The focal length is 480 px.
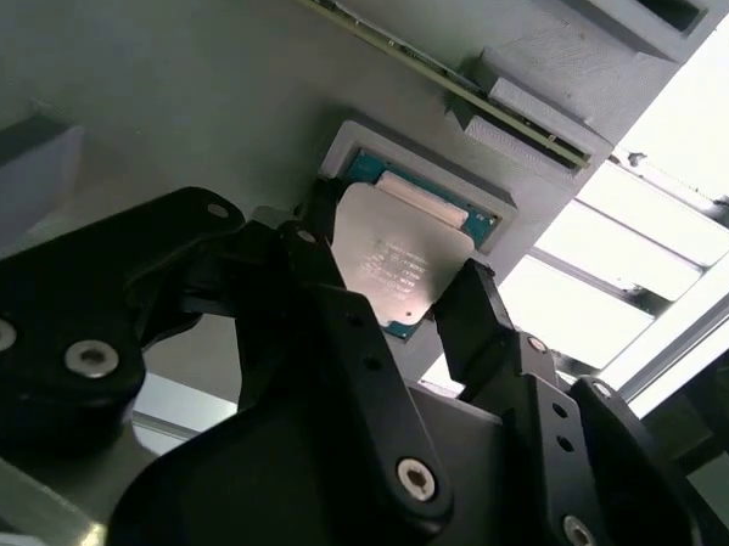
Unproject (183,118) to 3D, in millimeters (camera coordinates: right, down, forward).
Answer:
(-53, -45, 140)

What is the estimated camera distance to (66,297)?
6.7 centimetres

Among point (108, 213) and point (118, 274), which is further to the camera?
point (108, 213)

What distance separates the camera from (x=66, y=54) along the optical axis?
5.15 inches

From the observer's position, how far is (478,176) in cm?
14.6

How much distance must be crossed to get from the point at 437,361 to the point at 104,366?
152 mm

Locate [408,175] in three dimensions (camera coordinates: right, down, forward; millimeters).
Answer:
(12, -28, 136)

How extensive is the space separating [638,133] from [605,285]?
5.8 cm

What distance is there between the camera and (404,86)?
0.438ft

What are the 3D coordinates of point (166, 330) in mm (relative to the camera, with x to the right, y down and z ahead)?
(-39, 11, 94)

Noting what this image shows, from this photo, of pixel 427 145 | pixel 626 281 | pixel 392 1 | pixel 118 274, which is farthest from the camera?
pixel 626 281

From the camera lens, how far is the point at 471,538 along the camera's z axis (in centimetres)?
6.6

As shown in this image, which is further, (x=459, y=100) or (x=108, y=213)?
(x=108, y=213)

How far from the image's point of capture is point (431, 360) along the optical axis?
0.191 metres

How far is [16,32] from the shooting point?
5.05 inches

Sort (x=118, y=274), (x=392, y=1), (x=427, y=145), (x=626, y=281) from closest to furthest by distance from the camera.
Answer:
(x=118, y=274) → (x=392, y=1) → (x=427, y=145) → (x=626, y=281)

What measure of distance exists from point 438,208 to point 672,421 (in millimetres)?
1648

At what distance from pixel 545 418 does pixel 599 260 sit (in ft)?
0.337

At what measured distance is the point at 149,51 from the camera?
0.427 feet

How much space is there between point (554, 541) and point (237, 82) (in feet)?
0.423

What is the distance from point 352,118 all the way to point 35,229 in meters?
0.114

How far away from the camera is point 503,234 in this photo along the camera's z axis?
14.5 cm
